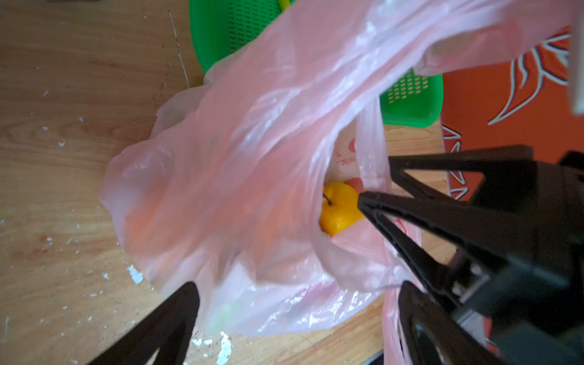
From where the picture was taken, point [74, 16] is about 0.213m away.
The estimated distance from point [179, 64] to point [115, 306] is 0.265m.
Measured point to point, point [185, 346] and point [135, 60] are 0.279m apart.
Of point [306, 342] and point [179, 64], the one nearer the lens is point [179, 64].
